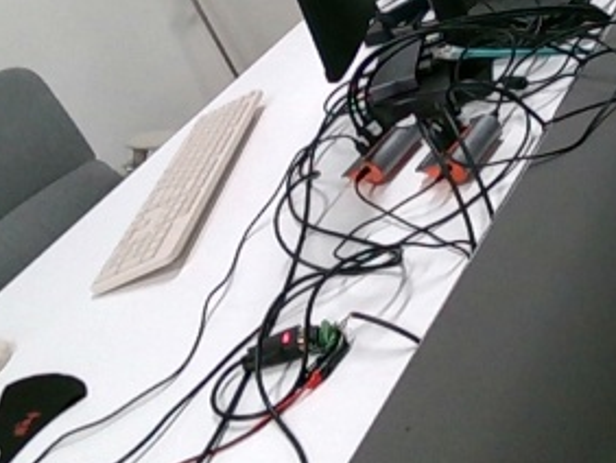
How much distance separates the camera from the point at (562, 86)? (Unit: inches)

About 38.1 in.

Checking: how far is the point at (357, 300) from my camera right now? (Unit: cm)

About 81.1 cm.

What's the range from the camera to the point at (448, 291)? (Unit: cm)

About 75.3 cm.

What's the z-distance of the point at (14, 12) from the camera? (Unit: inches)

About 94.9 in.

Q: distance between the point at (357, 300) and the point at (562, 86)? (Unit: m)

About 0.381 m.

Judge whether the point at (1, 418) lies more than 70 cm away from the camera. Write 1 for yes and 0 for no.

1

